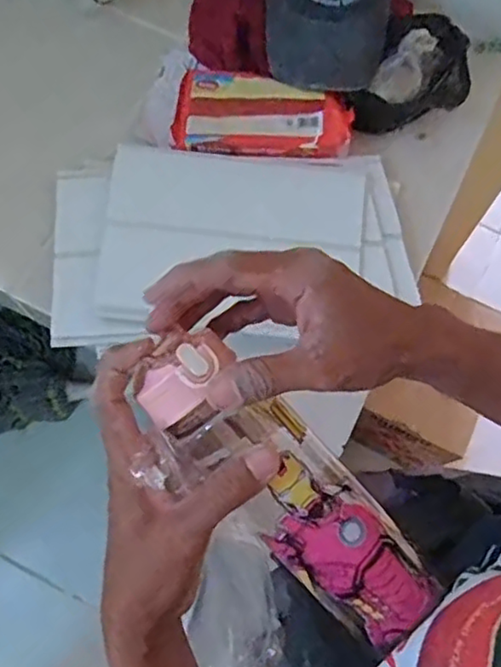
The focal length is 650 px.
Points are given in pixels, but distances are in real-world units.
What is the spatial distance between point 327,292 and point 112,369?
0.127m

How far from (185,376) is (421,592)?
0.197 meters

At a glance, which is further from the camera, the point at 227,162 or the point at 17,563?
the point at 17,563

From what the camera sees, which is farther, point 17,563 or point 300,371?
point 17,563

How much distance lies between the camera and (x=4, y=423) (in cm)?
141.4

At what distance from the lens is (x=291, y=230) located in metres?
0.713

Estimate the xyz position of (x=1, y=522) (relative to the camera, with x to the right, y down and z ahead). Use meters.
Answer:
(-0.545, 0.413, 1.429)

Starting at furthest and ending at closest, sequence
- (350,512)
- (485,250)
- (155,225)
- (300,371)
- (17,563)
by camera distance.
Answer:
(485,250) > (17,563) > (155,225) > (350,512) > (300,371)

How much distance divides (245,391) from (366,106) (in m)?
0.513

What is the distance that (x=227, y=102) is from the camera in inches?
29.14

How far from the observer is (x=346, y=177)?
729 millimetres

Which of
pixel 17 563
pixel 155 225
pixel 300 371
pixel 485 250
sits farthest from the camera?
pixel 485 250

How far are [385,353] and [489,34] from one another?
647 millimetres

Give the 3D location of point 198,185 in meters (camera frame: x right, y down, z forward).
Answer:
(-0.058, -0.168, 0.731)

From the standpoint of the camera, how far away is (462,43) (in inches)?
29.07

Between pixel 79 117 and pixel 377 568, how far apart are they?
24.56 inches

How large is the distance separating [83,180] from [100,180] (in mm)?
19

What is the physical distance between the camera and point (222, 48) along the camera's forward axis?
77.6 centimetres

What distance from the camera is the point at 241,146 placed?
2.402 feet

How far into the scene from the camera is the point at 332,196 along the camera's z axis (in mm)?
722

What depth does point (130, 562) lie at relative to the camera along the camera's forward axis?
13.98 inches

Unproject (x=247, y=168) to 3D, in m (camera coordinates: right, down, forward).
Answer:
(-0.003, -0.189, 0.738)

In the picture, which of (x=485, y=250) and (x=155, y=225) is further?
(x=485, y=250)
